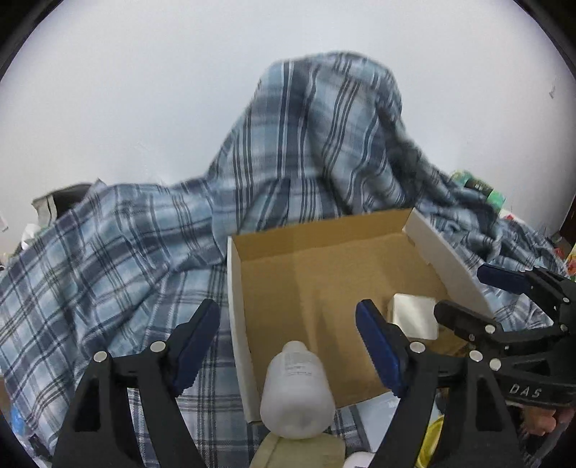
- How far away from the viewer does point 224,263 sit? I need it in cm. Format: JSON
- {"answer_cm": 23.8}
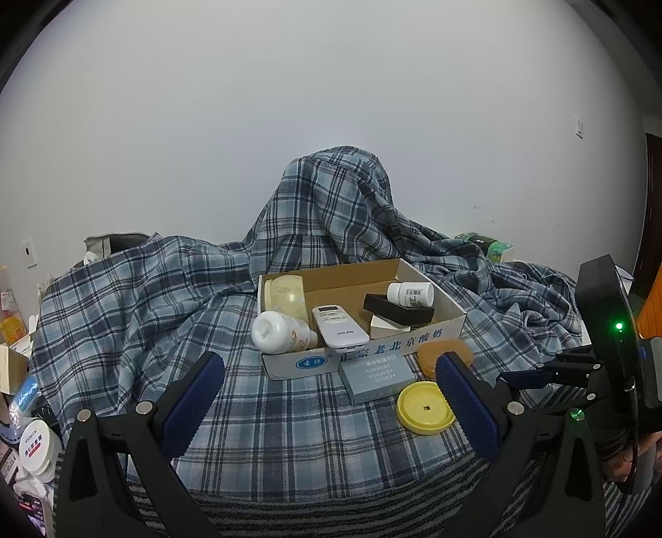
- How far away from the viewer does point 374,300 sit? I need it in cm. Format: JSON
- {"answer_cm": 31.4}
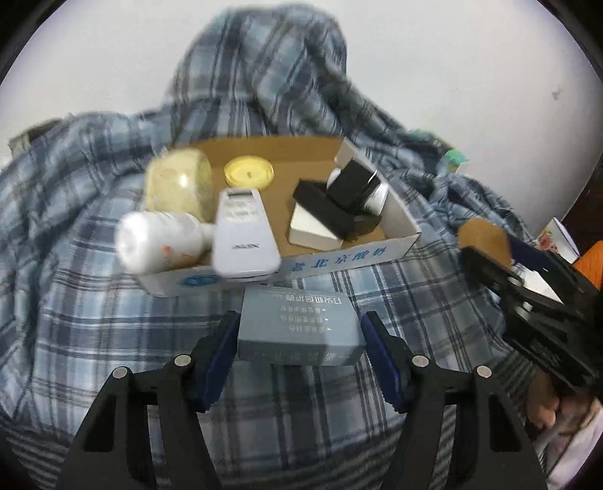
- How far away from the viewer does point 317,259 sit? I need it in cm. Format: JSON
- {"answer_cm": 17.2}
